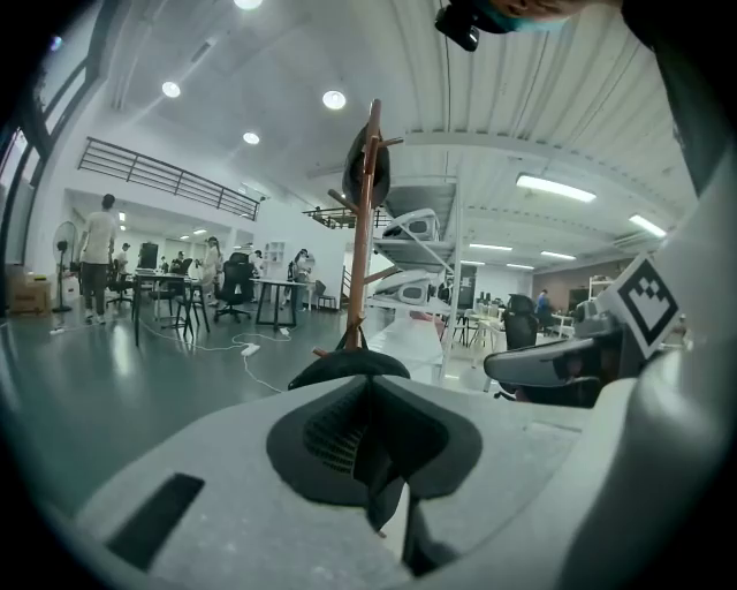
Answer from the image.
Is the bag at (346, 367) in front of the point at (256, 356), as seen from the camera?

yes

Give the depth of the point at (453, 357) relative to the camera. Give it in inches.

Looks like 109.3 in.

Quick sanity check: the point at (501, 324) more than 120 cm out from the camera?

yes

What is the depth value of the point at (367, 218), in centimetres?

Maybe 40.3 cm.

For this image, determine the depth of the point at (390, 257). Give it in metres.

Roughly 1.780 m.

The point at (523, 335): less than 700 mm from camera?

no

